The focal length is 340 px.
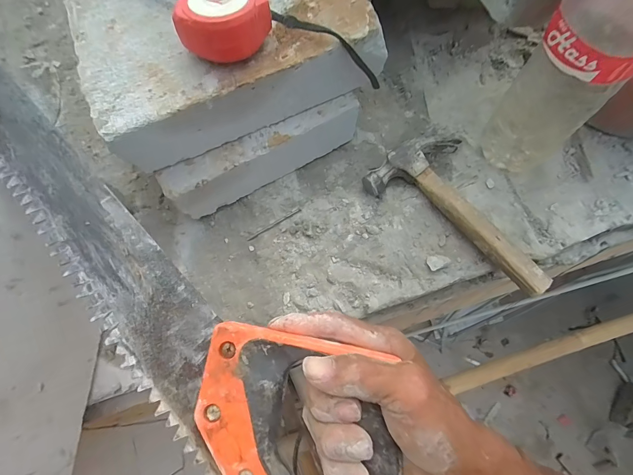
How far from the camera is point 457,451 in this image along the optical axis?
7.27 inches

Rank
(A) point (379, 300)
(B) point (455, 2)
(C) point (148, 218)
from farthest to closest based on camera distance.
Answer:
(B) point (455, 2), (C) point (148, 218), (A) point (379, 300)

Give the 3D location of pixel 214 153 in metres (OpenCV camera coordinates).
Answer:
(-0.118, -0.096, 0.388)

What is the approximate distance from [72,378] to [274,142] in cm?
33.3

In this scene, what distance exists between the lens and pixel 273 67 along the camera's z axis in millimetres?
334

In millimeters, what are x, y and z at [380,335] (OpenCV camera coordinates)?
(43, 66, 227)

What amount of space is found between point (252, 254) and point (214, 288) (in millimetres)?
62

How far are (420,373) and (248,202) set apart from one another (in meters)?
0.33

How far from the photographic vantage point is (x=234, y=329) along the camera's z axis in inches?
8.59

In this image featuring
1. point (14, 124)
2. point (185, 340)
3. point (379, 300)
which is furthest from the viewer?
point (379, 300)

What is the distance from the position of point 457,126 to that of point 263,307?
368 mm

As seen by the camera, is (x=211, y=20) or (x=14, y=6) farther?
(x=14, y=6)

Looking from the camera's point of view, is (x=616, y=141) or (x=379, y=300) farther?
(x=616, y=141)

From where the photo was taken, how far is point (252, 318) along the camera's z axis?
405 mm

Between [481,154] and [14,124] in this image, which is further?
[481,154]

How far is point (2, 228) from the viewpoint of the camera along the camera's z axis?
27.9 cm

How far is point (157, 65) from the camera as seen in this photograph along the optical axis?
337 mm

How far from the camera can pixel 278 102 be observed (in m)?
0.37

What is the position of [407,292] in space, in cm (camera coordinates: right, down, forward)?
(11.1, 6.7, 41.0)

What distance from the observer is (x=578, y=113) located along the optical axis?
14.06 inches

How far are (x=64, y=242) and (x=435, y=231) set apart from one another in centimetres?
38.4

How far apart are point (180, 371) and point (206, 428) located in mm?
41

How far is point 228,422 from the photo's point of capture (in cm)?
20.8
